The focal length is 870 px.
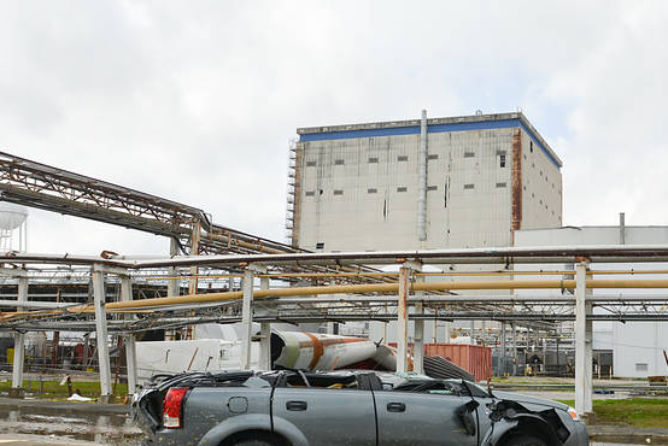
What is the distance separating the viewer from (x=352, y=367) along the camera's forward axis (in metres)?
25.5

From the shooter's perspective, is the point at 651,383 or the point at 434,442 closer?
the point at 434,442

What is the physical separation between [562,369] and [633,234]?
1185 centimetres

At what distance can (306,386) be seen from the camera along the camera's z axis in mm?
8426

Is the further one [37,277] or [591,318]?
[37,277]

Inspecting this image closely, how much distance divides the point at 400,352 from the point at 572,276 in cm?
553

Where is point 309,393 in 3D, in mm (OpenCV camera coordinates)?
(-219, 1597, 8241)

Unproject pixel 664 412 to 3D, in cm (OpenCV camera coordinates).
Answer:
(795, 459, 2022)

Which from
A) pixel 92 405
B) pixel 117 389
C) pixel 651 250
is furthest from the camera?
pixel 117 389

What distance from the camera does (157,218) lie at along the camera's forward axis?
4621 cm

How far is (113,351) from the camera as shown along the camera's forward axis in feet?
164

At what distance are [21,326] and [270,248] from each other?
83.4ft

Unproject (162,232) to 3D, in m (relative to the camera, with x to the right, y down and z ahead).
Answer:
(-8.86, 0.49, 47.15)

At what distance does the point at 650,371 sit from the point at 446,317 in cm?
3057

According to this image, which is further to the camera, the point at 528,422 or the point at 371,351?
the point at 371,351

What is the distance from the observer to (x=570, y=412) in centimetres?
911

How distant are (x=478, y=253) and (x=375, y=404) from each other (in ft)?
37.7

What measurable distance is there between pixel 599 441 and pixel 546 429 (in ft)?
24.1

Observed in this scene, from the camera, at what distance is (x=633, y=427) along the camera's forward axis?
647 inches

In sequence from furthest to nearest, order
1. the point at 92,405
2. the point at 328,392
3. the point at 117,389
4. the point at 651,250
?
the point at 117,389, the point at 92,405, the point at 651,250, the point at 328,392

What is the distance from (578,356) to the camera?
1802cm

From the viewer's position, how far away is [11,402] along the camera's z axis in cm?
2788

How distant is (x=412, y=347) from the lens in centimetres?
2225
